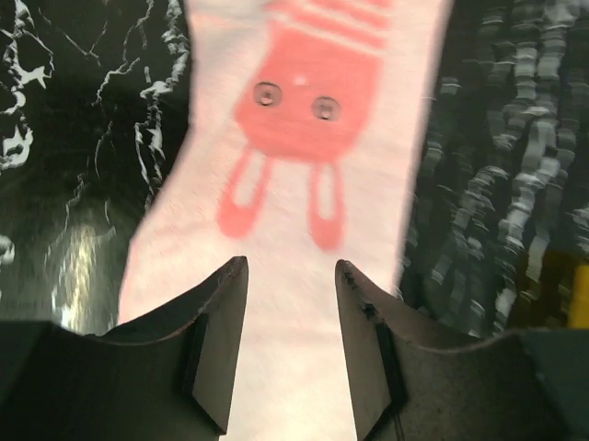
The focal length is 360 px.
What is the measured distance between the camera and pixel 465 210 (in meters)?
0.373

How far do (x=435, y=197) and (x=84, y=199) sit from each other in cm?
31.3

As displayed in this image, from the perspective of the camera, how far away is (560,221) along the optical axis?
1.375ft

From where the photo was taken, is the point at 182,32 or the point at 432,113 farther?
the point at 432,113

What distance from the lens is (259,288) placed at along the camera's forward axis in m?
0.310

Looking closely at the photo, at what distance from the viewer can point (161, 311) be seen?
89 millimetres

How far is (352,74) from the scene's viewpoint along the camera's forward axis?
12.63 inches

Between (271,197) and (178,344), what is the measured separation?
244 millimetres

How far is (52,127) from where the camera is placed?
253mm

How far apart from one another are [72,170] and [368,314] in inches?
10.07

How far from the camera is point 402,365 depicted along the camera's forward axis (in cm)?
6.1

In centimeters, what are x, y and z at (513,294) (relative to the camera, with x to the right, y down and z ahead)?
(24.9, 8.1, 40.5)

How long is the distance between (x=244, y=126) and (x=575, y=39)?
1.294 feet

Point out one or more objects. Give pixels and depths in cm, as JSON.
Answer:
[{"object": "towel", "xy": [294, 184], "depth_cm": 31.3}]

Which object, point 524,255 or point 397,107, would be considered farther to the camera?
point 524,255

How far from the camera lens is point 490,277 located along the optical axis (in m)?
0.392

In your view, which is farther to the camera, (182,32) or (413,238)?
(413,238)

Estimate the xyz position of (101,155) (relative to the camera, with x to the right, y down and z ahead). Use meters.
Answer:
(-0.144, -0.051, 0.264)
